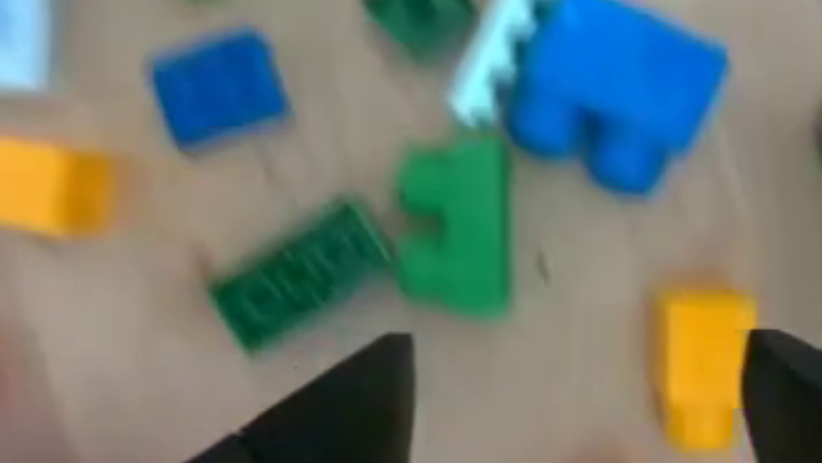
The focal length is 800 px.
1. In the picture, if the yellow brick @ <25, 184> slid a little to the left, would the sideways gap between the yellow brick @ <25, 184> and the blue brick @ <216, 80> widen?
Yes
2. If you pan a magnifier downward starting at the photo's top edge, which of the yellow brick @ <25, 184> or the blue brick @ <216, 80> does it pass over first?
The blue brick
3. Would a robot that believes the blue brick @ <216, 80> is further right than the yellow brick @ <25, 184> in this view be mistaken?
No
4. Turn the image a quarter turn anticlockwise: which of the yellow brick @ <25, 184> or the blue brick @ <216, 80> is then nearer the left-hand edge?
The blue brick
